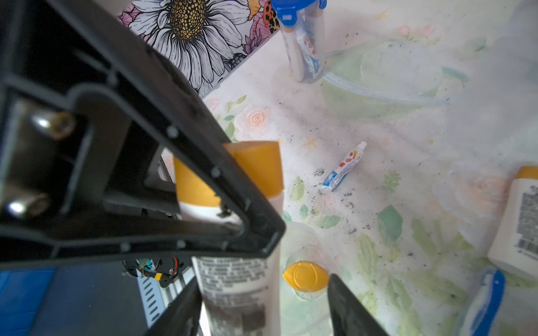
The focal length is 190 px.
What is the separation between the fingertips and the bottle near (232, 279)? In millimeters, please. Leave out the unit. 32
